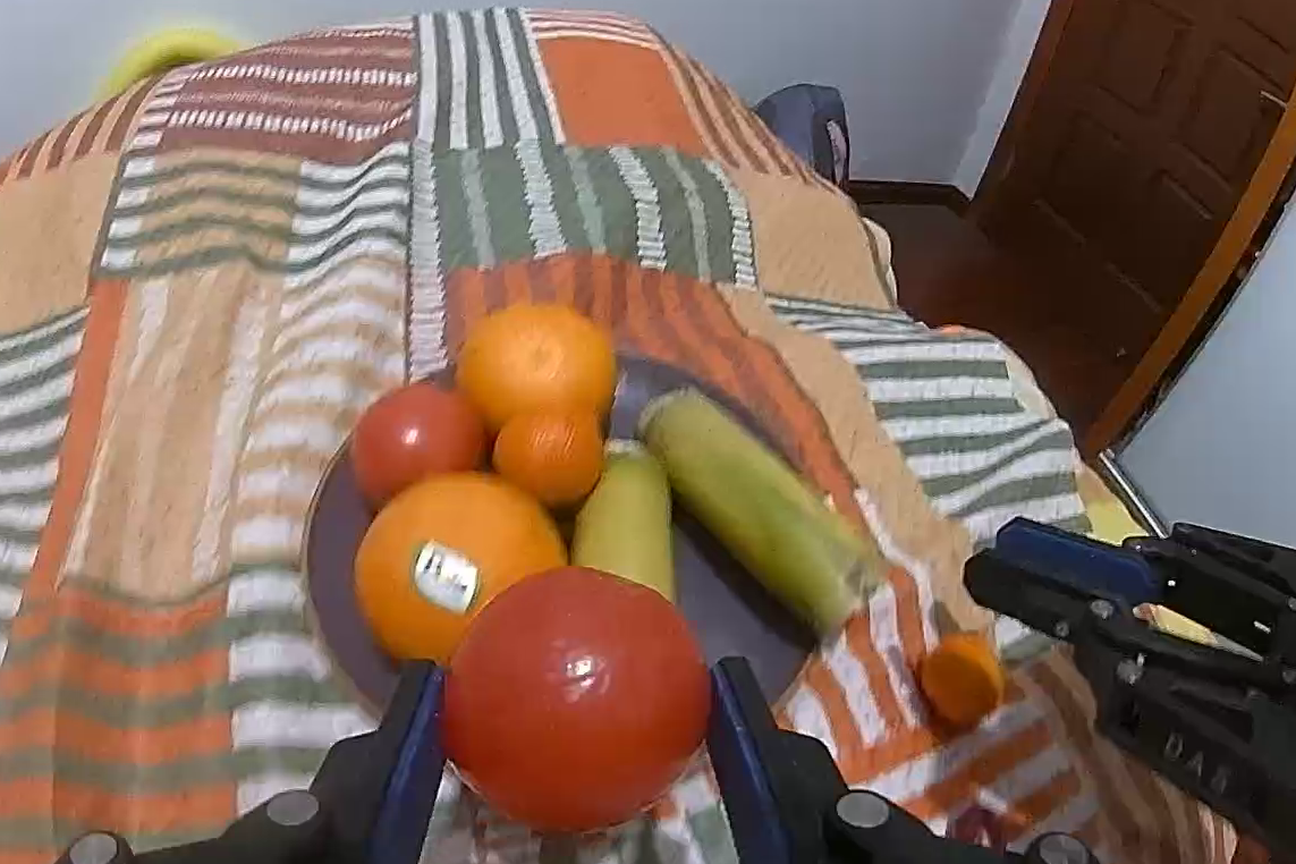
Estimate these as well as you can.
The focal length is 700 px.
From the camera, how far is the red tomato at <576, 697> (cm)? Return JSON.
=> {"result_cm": 9.7}
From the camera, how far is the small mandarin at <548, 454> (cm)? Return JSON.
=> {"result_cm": 22.9}
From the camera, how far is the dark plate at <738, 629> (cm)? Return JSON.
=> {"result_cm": 23.6}
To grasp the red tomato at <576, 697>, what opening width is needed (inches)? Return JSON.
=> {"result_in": 1.7}
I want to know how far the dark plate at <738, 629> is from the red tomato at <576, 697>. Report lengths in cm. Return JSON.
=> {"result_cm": 15.0}
